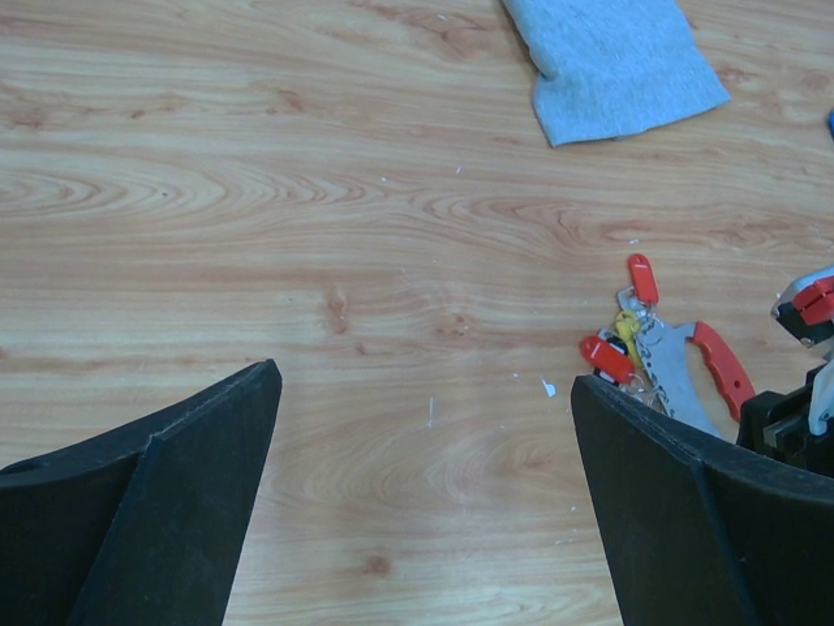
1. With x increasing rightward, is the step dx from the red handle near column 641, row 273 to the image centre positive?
no
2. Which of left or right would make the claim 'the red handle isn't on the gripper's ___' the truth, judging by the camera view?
left
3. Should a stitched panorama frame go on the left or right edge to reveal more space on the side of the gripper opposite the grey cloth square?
left
